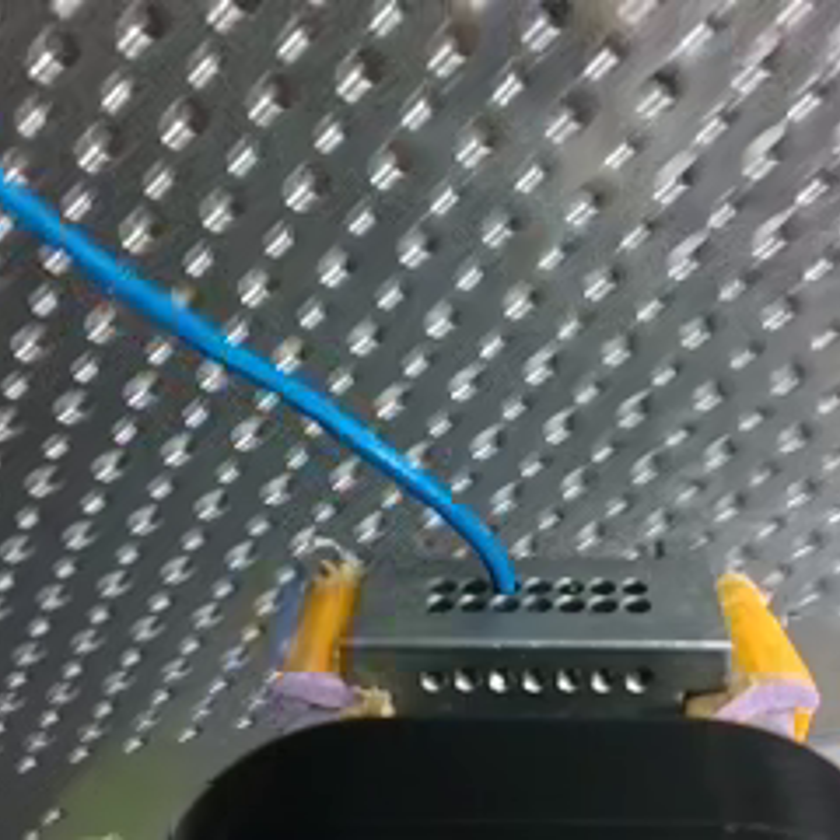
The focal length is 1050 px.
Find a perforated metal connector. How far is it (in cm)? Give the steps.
Position in the image: (600, 642)
Endpoints: (351, 637), (726, 637)
Apparent size = 726 − 351 = 375 px
Actual size ≈ 4.1 cm
Depth = focal length × actual size / apparent size = 1050 × 4.1 / 375 = 11.5 cm
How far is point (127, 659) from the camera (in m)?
0.335
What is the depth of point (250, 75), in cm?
22.1
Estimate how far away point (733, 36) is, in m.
0.218
